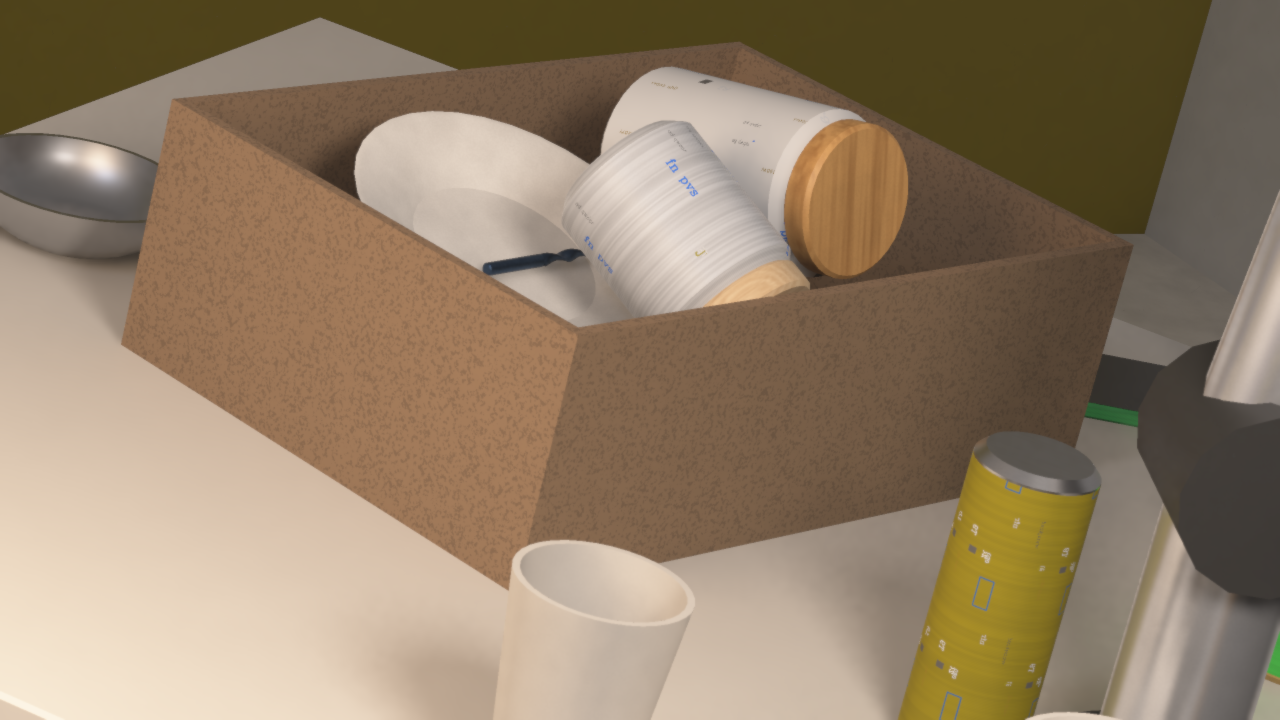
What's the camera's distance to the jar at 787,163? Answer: roughly 2.12 m
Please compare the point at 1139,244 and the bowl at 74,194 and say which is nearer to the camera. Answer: the bowl at 74,194
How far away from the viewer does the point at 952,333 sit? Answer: roughly 2.15 m
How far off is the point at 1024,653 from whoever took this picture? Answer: roughly 1.91 m
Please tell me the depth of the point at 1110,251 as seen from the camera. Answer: roughly 2.22 m
